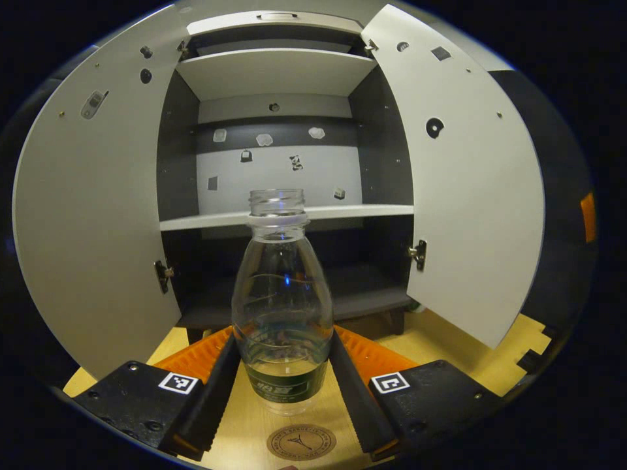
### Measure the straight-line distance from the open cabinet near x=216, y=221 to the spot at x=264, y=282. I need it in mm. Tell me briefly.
distance from the open cabinet near x=216, y=221 to the spot at x=264, y=282 is roughly 221 mm

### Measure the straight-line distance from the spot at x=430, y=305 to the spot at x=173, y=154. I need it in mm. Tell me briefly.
distance from the spot at x=430, y=305 to the spot at x=173, y=154 is roughly 604 mm

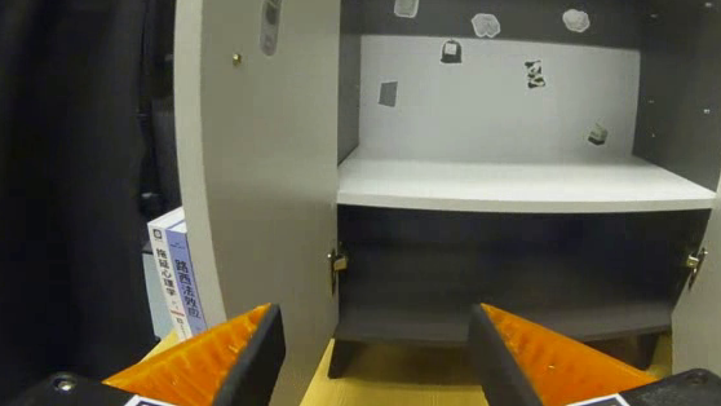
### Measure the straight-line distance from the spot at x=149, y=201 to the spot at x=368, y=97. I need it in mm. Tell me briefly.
distance from the spot at x=149, y=201 to the spot at x=368, y=97 is roughly 519 mm

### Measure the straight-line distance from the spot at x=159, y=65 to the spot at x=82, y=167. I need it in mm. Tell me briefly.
distance from the spot at x=159, y=65 to the spot at x=82, y=167 is roughly 270 mm

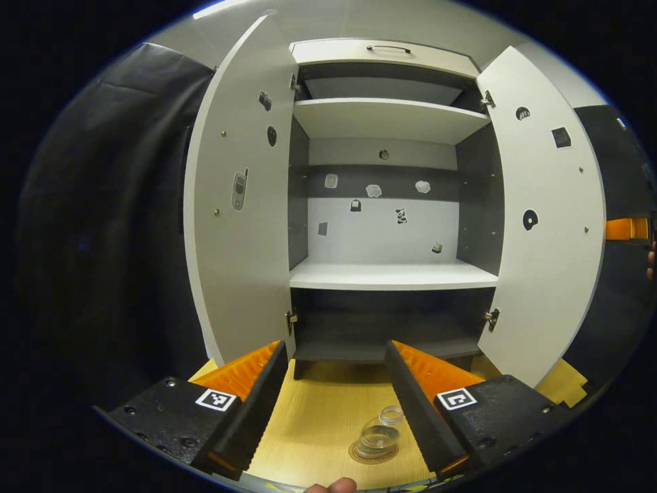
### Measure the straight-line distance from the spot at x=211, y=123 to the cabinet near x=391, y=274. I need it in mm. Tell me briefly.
distance from the spot at x=211, y=123 to the cabinet near x=391, y=274 is roughly 472 mm

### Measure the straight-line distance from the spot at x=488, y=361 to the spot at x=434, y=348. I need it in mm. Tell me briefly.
distance from the spot at x=488, y=361 to the spot at x=434, y=348 is roughly 267 mm

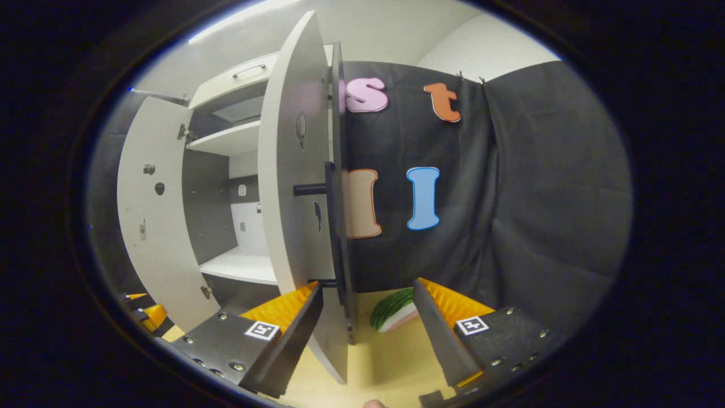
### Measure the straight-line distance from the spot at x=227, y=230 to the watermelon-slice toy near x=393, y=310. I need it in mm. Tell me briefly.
distance from the spot at x=227, y=230 to the watermelon-slice toy near x=393, y=310 is roughly 743 mm

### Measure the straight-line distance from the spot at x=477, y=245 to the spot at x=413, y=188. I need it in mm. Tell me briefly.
distance from the spot at x=477, y=245 to the spot at x=413, y=188 is roughly 481 mm

